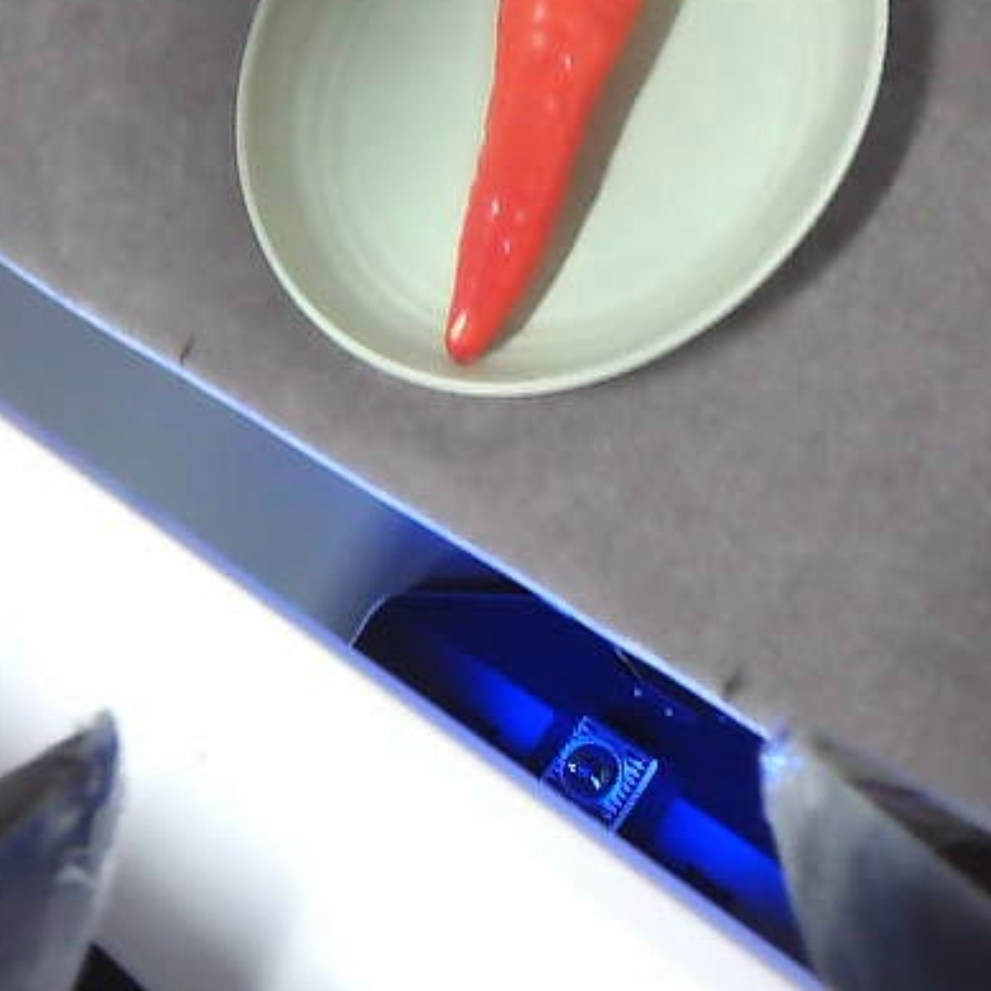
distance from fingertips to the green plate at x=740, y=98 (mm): 268
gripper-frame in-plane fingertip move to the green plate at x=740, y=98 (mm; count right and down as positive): [85, -68]
